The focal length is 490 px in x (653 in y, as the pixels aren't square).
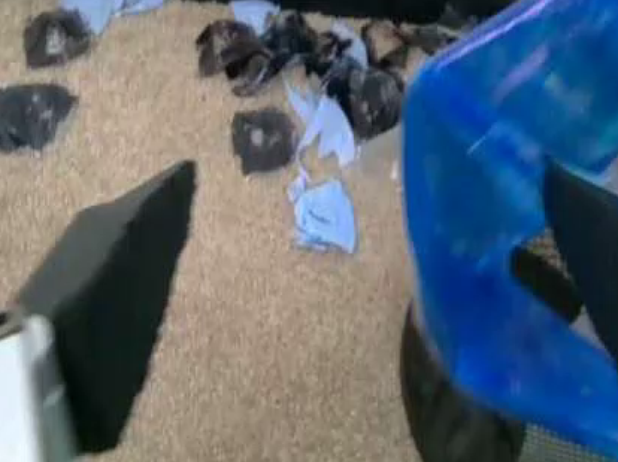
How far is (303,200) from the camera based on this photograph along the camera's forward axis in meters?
0.432

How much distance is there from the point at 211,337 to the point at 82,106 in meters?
0.213

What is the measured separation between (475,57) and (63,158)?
0.393 m

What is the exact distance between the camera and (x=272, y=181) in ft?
1.449

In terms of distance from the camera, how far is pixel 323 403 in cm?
36.1

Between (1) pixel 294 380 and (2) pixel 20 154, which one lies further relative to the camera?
(2) pixel 20 154

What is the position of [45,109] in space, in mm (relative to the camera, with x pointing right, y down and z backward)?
(-236, -82, -436)

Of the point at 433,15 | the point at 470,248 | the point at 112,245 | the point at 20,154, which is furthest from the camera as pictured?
the point at 433,15

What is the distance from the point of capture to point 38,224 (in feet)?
1.279

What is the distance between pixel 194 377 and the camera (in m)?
0.355

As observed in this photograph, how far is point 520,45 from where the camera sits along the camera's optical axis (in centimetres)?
11.7

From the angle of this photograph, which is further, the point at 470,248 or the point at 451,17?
the point at 451,17

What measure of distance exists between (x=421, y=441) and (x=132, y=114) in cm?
32.9

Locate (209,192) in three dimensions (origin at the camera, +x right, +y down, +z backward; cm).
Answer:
(-8.6, -2.5, -42.7)

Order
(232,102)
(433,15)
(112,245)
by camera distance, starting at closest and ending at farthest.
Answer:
(112,245) → (232,102) → (433,15)

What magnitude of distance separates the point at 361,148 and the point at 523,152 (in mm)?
333

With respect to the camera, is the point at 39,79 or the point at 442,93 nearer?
the point at 442,93

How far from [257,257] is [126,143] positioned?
0.478 ft

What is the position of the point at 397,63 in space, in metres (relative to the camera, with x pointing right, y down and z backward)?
(0.101, -0.142, -0.533)

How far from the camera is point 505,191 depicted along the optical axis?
0.135 metres

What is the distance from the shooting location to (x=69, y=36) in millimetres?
479

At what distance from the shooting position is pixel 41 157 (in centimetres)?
41.6

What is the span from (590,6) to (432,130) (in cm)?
4.4
